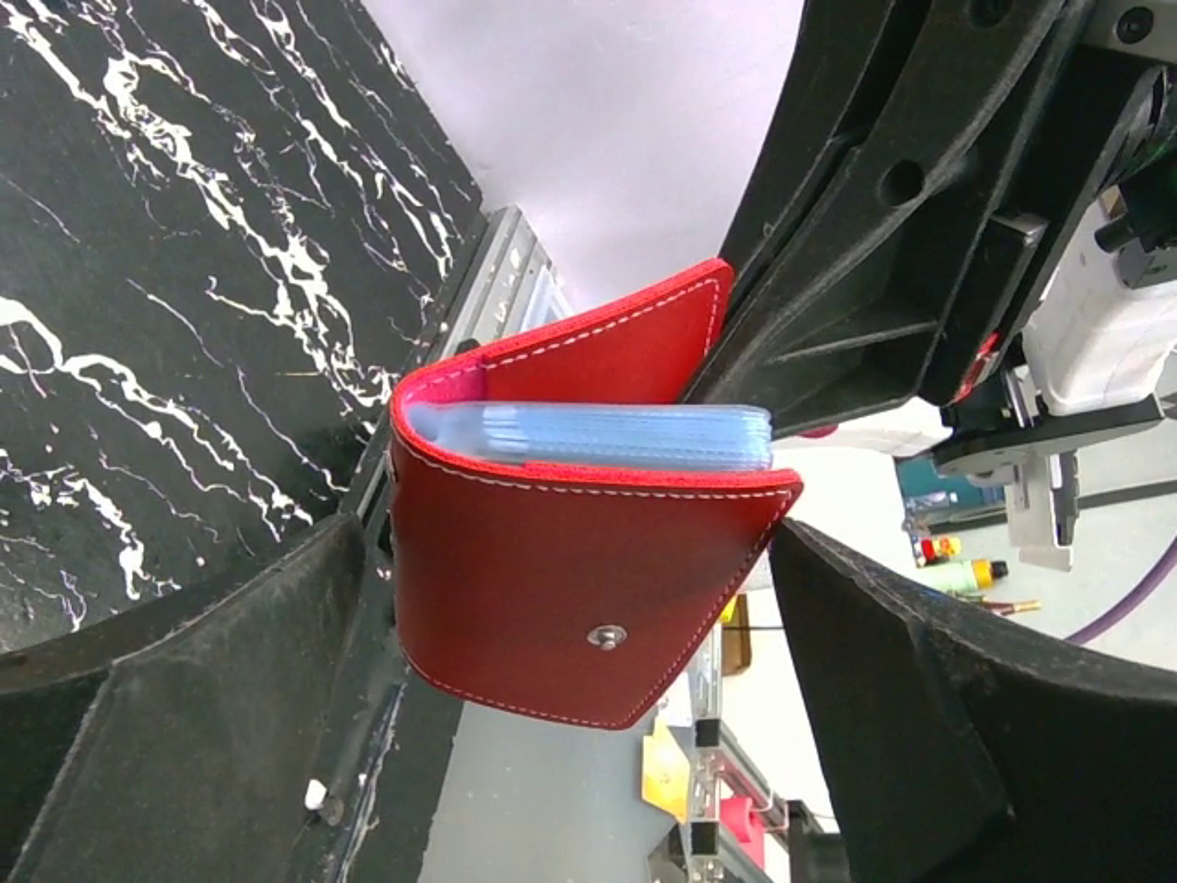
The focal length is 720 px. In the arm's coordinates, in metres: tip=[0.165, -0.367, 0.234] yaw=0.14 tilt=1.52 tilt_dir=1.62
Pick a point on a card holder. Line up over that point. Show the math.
Card holder: at (561, 589)
Going straight down, the gripper lands: left of the picture
Gap right in the picture ≈ -0.005 m, after correcting for the viewing angle (in raw pixels, the point is right of the landing spot)
Gap up in the picture ≈ -0.014 m
Picture right, in the arm's axes = (cos(yaw), sin(yaw)) = (cos(0.14), sin(0.14)) = (0.990, 0.140)
Picture up, in the arm's axes = (-sin(yaw), cos(yaw)) = (-0.140, 0.990)
Move = gap right * picture right + gap up * picture up = -0.005 * (0.990, 0.140) + (-0.014) * (-0.140, 0.990) = (-0.003, -0.015) m
New position = tip + move = (0.165, -0.367) + (-0.003, -0.015) = (0.162, -0.382) m
Distance to move = sqrt((-0.003)^2 + (-0.015)^2) = 0.015 m
Already lined up (within 0.02 m)? 0.015 < 0.02, so yes
